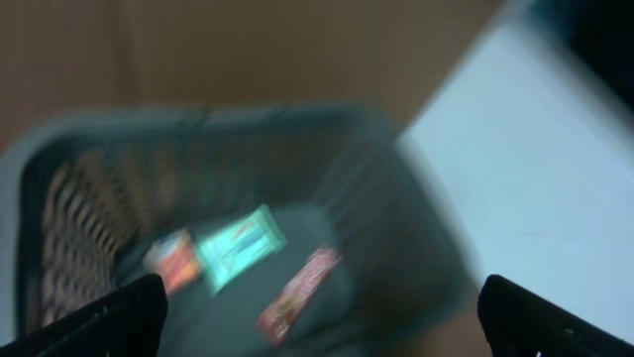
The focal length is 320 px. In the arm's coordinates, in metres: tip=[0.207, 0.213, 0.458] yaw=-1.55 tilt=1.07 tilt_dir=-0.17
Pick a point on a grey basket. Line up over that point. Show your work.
Grey basket: at (117, 178)
Where the gripper would land: below the picture
Error right in the picture ≈ -0.150 m
Error up in the picture ≈ 0.177 m
Picture right, in the arm's axes = (cos(yaw), sin(yaw)) = (cos(-1.55), sin(-1.55)) = (0.021, -1.000)
Picture up, in the arm's axes = (-sin(yaw), cos(yaw)) = (1.000, 0.021)
Move = error right · picture right + error up · picture up = -0.150 · (0.021, -1.000) + 0.177 · (1.000, 0.021) = (0.174, 0.154) m
Target = tip + move = (0.207, 0.213) + (0.174, 0.154) = (0.381, 0.367) m
Distance to move = √(0.174² + 0.154²) = 0.232 m
Already lined up (within 0.02 m)? 0.232 ≥ 0.02, so no
